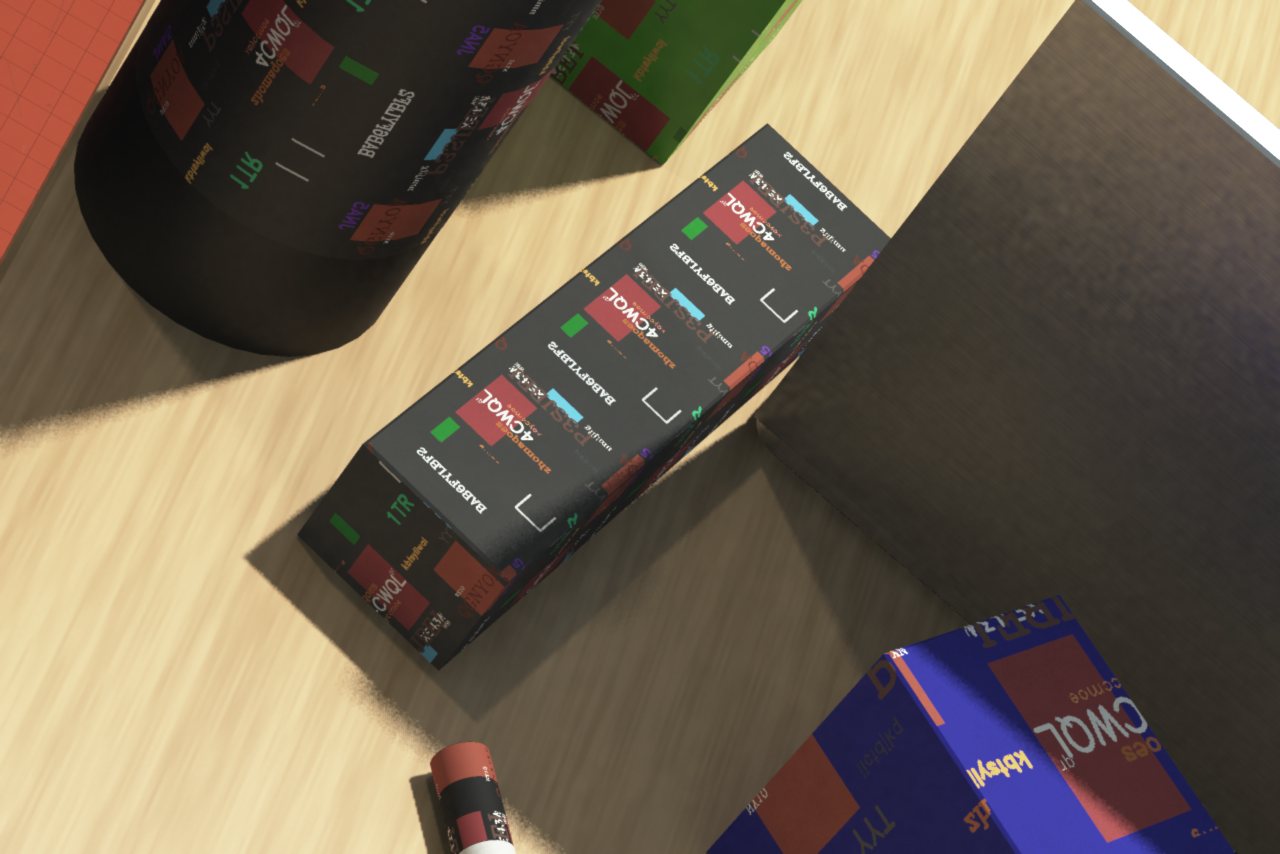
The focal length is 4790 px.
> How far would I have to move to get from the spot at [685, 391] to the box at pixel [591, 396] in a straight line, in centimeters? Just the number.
2.8
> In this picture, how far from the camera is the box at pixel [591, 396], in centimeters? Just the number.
116.8
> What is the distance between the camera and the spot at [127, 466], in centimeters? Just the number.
113.9
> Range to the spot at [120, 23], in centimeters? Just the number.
225.3
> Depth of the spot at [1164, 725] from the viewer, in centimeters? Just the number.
121.8
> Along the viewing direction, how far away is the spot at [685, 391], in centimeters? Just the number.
118.5
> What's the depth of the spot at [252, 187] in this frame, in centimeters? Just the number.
113.8
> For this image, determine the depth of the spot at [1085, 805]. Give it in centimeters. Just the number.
108.8
